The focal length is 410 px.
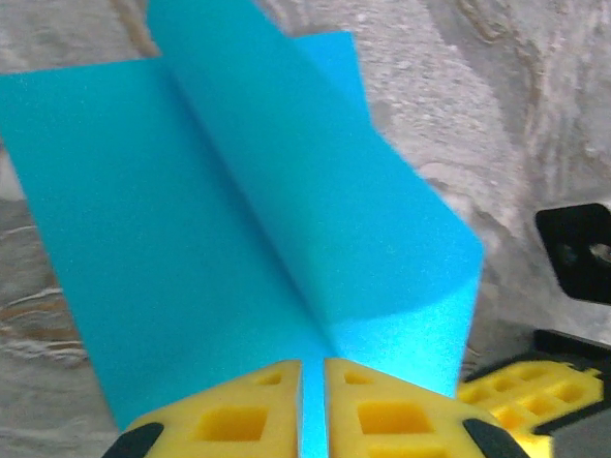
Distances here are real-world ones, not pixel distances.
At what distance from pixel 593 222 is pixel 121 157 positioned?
16.1cm

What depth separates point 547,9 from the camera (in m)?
0.20

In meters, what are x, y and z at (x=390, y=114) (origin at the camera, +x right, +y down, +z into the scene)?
(0.029, -0.040, 0.141)

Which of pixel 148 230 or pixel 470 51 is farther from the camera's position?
pixel 470 51

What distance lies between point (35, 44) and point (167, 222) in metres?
0.05

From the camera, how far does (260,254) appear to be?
105mm

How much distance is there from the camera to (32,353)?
0.281 feet

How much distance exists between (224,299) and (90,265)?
32 millimetres

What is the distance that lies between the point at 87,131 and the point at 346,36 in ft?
0.27

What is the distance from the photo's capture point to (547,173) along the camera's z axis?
19.9 centimetres

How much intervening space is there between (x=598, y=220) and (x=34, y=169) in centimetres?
17.7

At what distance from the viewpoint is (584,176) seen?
221 mm

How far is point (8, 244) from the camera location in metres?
0.08

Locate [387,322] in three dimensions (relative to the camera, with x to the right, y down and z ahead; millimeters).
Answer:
(20, 23, 101)

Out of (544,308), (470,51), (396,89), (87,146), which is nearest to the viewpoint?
(87,146)

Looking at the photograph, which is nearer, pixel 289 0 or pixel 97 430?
pixel 97 430

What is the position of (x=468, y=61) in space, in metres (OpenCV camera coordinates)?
(0.066, -0.068, 0.164)

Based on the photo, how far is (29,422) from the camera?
0.281ft

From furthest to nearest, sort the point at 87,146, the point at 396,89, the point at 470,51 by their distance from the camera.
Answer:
the point at 470,51 > the point at 396,89 > the point at 87,146

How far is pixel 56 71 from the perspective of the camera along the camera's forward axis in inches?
3.41

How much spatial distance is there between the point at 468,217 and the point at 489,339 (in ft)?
0.18

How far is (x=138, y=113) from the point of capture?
9.5 centimetres
